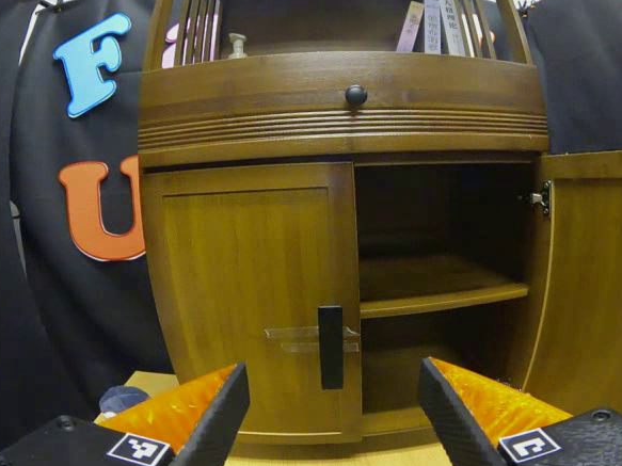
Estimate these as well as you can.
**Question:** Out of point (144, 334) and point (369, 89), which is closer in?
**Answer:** point (369, 89)

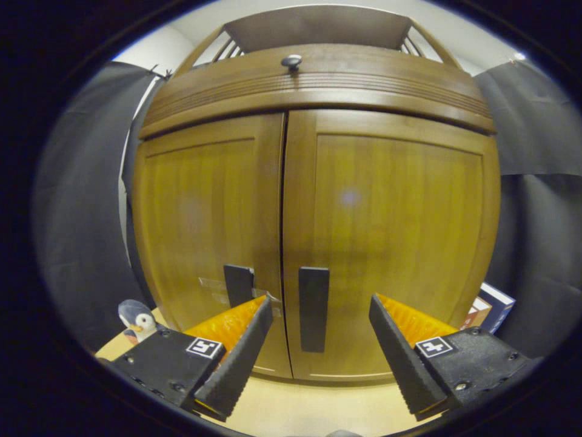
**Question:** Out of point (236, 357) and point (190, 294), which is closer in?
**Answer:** point (236, 357)

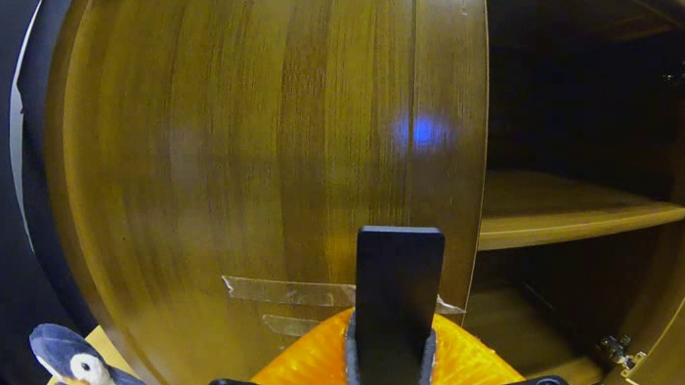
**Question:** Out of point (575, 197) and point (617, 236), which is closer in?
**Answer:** point (575, 197)

